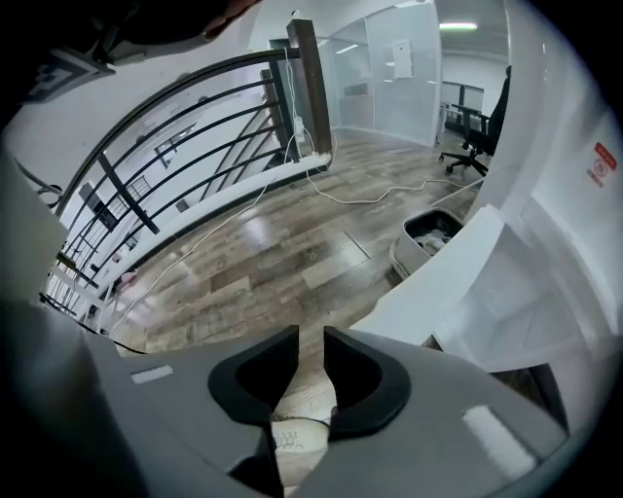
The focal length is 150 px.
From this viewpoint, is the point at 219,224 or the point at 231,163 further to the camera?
the point at 231,163

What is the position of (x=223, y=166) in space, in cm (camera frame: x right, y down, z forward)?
(-149.6, -147.0, 201.9)

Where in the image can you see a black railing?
(166, 137)

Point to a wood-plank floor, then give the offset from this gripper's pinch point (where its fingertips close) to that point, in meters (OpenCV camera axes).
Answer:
[244, 254], offset (-0.341, -0.052, 0.606)

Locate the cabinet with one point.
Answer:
[531,312]

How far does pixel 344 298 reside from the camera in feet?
1.65

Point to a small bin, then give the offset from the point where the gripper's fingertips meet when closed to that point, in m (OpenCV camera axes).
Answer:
(433, 232), offset (0.441, -0.130, 0.329)

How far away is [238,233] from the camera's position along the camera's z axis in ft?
2.73

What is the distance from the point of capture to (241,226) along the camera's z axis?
874 mm

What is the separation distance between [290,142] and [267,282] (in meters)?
1.11

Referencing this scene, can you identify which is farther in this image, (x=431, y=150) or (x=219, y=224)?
(x=431, y=150)

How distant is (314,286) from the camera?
550mm

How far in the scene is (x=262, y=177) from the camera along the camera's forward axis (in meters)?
1.13

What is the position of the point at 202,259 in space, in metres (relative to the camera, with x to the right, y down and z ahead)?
(-0.648, 0.029, 0.748)

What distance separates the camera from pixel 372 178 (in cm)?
100.7

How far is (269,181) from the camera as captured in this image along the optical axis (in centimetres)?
107.7

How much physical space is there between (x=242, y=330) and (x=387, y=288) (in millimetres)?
557

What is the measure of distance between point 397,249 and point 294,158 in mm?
1145

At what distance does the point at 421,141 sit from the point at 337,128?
7.039 ft

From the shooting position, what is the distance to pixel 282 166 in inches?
46.97

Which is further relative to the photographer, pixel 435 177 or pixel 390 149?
pixel 390 149
